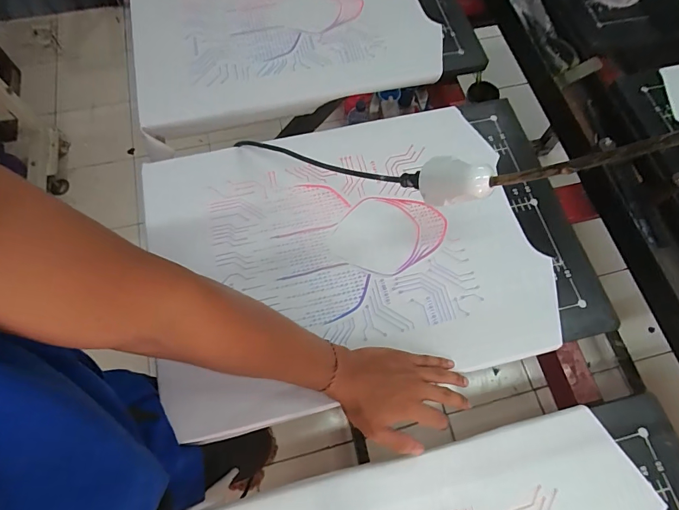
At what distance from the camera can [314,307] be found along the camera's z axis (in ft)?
1.731

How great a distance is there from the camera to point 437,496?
1.466 ft

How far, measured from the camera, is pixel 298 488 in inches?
17.76

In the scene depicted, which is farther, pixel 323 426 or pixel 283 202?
pixel 323 426

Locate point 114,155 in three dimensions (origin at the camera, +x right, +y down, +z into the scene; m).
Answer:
(-1.026, -0.453, 1.798)

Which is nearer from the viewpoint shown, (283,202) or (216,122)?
(283,202)

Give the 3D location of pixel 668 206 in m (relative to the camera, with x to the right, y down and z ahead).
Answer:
(0.483, -0.071, 0.580)

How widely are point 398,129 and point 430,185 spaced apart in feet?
0.976

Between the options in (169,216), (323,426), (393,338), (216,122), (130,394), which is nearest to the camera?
(130,394)

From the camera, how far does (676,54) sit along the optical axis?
76.8cm

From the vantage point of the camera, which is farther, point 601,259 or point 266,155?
point 601,259

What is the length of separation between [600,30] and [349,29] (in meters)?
0.475

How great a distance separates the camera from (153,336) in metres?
0.274

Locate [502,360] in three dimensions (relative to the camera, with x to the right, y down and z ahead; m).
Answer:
(0.208, 0.135, 0.503)

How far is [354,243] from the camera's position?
56.5 cm

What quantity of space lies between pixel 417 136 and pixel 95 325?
1.740 feet

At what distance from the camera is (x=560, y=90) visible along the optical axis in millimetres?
686

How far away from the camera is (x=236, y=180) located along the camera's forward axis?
0.606 metres

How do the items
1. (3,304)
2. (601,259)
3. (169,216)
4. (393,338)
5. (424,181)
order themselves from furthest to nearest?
(601,259) > (169,216) > (393,338) > (424,181) > (3,304)

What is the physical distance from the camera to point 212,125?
26.86 inches

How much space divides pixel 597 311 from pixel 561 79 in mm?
405

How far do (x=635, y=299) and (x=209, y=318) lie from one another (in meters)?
1.631

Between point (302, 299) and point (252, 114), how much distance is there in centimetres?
34.5
